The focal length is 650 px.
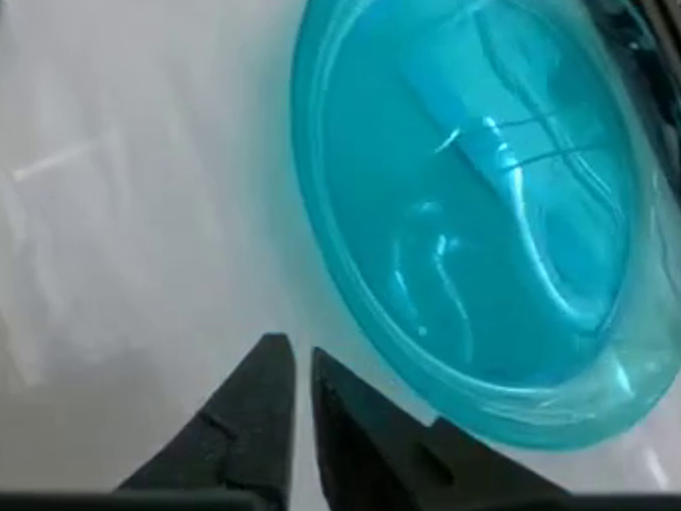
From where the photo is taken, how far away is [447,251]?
0.183 meters

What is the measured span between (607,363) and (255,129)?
0.427 feet

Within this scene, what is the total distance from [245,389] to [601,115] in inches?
7.25

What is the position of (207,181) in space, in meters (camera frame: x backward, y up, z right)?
(-0.147, 0.017, -0.031)

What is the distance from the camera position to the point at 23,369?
11.7 cm

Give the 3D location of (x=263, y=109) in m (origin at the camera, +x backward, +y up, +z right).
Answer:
(-0.158, 0.036, -0.019)

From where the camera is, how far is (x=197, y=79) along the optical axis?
0.488 feet

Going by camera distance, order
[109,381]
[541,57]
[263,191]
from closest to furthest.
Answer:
[109,381], [263,191], [541,57]

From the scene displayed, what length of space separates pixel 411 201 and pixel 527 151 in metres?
0.049

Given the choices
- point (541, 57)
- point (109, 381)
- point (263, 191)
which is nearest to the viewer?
point (109, 381)

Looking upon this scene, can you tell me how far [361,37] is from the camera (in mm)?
177

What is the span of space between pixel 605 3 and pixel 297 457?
6.91 inches

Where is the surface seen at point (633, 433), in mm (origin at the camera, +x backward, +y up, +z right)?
(-217, -55, 88)

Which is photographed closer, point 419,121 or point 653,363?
point 419,121

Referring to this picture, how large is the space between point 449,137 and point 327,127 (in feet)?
0.134

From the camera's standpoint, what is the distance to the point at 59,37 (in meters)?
0.131

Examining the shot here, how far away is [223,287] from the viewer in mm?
145

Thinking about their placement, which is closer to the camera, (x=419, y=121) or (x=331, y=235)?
(x=331, y=235)

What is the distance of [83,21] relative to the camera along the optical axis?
0.442ft

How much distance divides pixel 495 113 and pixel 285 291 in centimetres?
9.1

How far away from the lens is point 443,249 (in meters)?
0.183

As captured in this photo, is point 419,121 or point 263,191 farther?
point 419,121

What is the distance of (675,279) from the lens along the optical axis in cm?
23.4
